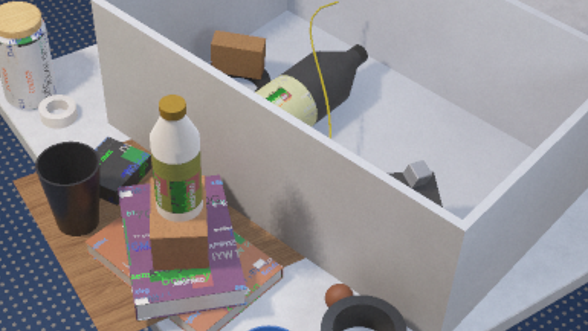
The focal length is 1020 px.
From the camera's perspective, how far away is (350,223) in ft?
4.08

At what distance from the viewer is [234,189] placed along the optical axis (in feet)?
4.55

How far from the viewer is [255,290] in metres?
1.29

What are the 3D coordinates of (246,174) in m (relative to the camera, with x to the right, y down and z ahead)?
(-0.062, 0.012, 1.345)

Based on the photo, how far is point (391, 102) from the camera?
1579 mm

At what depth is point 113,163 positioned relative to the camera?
56.25 inches

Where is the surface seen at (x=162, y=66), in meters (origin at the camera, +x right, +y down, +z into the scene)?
(-0.170, -0.128, 1.342)

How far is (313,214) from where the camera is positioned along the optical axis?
50.73 inches

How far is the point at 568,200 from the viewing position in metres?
1.42

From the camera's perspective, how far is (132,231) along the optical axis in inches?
51.51

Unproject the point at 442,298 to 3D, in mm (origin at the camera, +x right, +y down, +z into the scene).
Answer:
(175, 157, 1200)

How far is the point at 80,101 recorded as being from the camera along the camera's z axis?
1560 mm
